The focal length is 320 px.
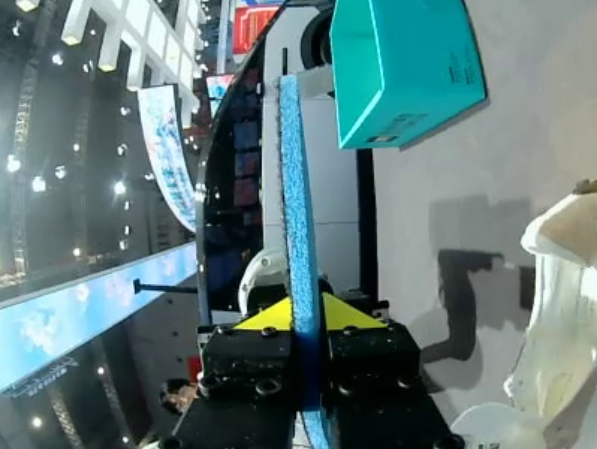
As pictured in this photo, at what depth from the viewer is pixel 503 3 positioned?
23.2 centimetres

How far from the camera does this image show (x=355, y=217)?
266.6 cm

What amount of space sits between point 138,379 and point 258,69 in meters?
7.174

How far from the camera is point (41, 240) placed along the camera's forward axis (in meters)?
4.097

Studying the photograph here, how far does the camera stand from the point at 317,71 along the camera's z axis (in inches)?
28.36

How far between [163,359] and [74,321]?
90.47 inches

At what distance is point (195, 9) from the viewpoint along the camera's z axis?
5.987 metres

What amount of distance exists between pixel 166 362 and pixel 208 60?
6.888 metres

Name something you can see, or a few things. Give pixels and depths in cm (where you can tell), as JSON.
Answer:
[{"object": "insole", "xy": [301, 226], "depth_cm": 10.0}, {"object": "shoe", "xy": [588, 318]}]

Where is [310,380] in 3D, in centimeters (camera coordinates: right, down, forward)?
(0.3, 5.1, 9.4)

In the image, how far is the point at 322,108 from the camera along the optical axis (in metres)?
2.573

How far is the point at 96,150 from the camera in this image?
16.579 feet

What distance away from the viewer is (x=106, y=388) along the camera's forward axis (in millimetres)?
5323

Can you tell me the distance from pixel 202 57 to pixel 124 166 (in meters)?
3.012

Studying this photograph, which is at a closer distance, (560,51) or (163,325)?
(560,51)

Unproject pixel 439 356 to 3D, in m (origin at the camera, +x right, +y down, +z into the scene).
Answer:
(0.248, 0.248, 0.500)

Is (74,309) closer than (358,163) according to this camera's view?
No

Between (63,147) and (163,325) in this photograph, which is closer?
(63,147)
